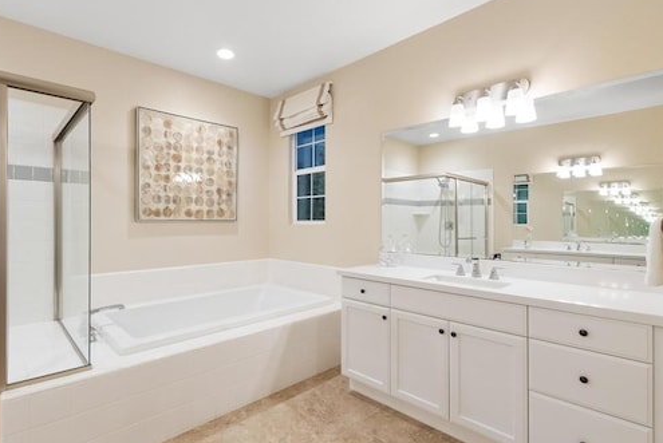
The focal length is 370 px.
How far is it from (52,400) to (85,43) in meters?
2.45

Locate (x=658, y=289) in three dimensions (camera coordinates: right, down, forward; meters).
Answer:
(1.53, 0.32, 1.90)

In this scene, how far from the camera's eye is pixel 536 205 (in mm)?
2298

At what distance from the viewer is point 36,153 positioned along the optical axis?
7.89 feet

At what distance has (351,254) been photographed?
3.21 m

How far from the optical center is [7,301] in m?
1.64

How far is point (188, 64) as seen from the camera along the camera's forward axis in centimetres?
306

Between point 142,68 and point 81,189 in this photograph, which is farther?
point 142,68

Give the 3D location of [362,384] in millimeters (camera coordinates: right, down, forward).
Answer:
(195, 1094, 2506)

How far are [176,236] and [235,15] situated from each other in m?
1.83

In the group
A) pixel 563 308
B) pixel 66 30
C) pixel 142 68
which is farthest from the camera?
pixel 142 68

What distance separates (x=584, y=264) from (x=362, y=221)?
59.6 inches

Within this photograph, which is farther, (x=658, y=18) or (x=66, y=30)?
(x=66, y=30)

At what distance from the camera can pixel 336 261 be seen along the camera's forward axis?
3.34m

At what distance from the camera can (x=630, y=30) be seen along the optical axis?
197 cm

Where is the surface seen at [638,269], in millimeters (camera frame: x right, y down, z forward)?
(1510, 241, 1985)

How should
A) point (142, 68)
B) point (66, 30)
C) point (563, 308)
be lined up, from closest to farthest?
1. point (563, 308)
2. point (66, 30)
3. point (142, 68)

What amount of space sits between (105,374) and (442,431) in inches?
72.3

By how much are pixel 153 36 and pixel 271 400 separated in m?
2.67

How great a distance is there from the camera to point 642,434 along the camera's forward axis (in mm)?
1521

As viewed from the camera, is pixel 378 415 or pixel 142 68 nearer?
pixel 378 415

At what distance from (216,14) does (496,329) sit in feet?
8.12

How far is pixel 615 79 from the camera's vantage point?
2.01 metres
